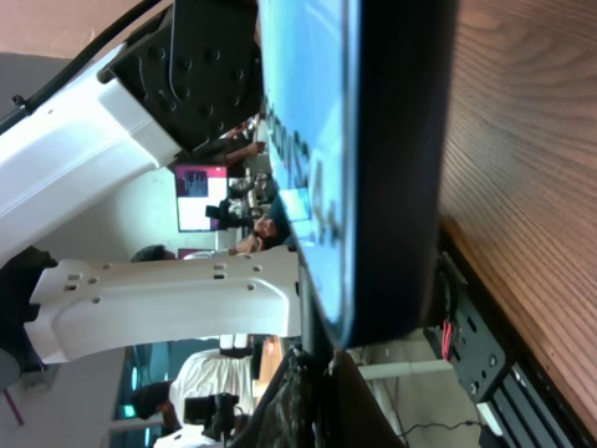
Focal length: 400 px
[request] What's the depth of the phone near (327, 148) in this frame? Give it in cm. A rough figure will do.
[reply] 4 centimeters
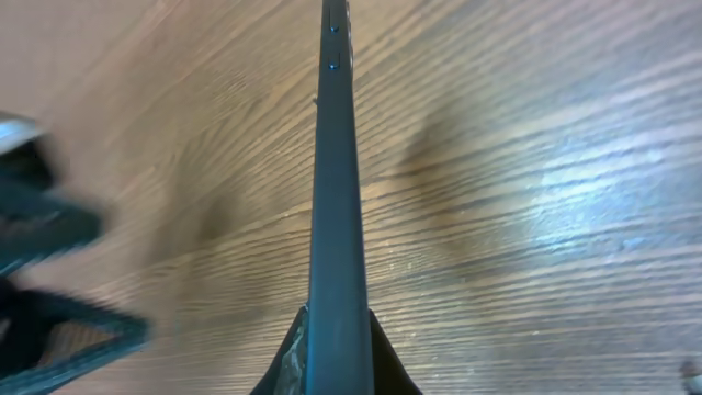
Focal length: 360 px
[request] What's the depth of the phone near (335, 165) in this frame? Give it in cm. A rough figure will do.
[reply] 9 centimeters
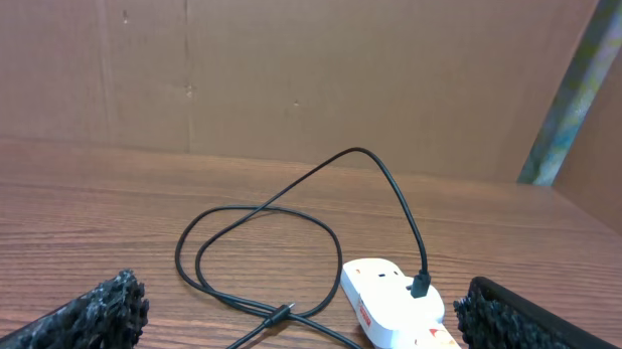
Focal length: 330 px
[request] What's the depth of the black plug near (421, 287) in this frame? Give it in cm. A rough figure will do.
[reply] 27 centimeters
